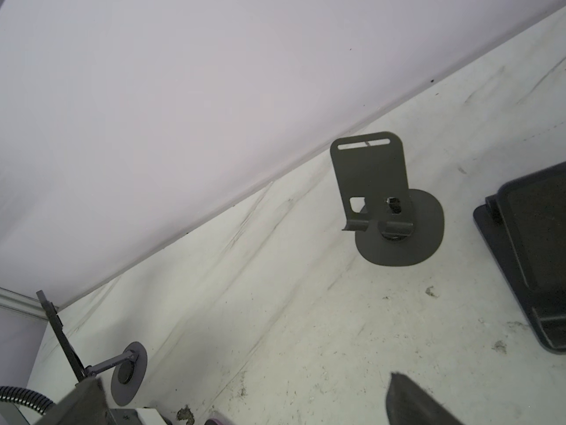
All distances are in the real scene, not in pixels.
### Distance of the spot at [459, 73] relative to the spot at [273, 4]?
About 22.7 cm.

### What distance is the spot at [290, 11] from the camera at?
About 33.3 cm from the camera.

### Depth of the spot at [180, 33] from the viewer?
Close to 32.4 cm.

### Report the depth value at the spot at [2, 117].
34.8 cm.

### Is distance camera to the spot at [273, 4] smaller than 40 cm?
yes

### Give me the range from the camera to the spot at [549, 64].
33.0 cm, roughly.

